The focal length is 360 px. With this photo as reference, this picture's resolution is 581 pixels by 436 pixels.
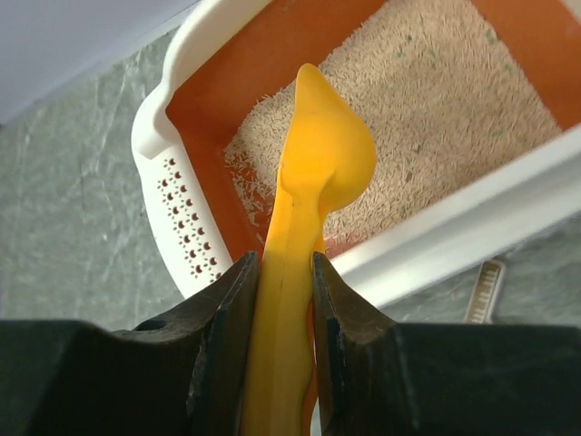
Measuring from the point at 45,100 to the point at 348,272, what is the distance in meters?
0.705

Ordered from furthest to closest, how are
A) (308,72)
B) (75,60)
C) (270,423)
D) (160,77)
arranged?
(75,60)
(160,77)
(308,72)
(270,423)

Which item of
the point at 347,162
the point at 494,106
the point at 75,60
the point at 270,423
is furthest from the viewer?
the point at 75,60

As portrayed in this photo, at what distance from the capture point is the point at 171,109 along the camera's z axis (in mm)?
357

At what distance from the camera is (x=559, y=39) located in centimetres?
24.5

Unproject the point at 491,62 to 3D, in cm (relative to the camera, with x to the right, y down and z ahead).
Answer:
(17.4, -13.8, 31.7)

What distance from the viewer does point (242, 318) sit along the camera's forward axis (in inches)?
4.11

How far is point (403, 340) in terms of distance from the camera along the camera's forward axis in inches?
1.28

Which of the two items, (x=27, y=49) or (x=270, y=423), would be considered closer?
(x=270, y=423)

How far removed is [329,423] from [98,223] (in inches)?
23.32

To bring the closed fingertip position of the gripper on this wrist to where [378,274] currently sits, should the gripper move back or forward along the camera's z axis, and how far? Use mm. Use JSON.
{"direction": "forward", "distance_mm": 102}

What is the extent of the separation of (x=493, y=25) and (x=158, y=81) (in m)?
0.436

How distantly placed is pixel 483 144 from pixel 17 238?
0.788 metres

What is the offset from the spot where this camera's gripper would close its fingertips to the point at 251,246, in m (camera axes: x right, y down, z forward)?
(-0.046, 0.016, 0.258)

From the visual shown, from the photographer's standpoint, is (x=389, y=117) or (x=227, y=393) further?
(x=389, y=117)

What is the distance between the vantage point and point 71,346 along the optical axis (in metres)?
0.033

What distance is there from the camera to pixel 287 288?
13.0 cm

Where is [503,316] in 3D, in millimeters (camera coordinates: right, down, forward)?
(186, 91, 320)

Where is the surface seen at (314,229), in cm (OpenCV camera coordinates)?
(0.7, 0.5, 14.7)

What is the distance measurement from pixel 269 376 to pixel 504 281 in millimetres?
287

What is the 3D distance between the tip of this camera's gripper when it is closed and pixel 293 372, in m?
0.047

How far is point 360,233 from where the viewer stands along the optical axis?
375 millimetres

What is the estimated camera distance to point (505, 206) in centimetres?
21.7

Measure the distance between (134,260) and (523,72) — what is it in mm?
526

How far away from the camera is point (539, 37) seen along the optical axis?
0.261 m

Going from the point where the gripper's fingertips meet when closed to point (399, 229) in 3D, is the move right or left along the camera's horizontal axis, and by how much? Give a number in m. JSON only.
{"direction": "right", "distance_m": 0.063}

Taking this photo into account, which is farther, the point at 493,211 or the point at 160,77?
the point at 160,77
